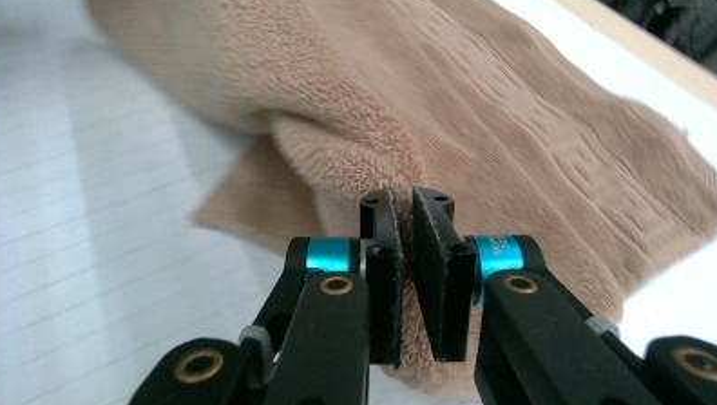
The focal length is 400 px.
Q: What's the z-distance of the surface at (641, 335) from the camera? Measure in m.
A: 0.205 m
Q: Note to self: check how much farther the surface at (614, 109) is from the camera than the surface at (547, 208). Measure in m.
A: 0.053 m
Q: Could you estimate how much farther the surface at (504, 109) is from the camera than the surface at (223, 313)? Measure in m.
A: 0.084 m
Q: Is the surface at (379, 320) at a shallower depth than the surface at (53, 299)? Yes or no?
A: yes
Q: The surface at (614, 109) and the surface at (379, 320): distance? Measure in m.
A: 0.292 m
